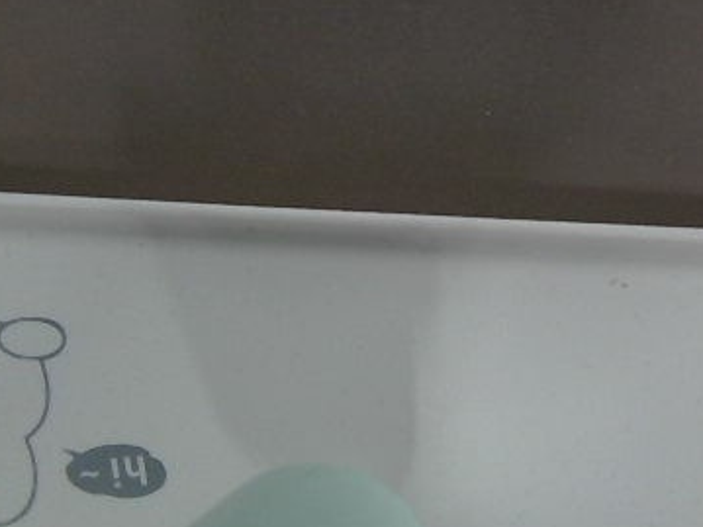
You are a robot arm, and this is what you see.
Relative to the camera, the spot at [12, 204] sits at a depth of 0.25 m.
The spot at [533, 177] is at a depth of 0.25 m.
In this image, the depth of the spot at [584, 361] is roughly 0.25 m.
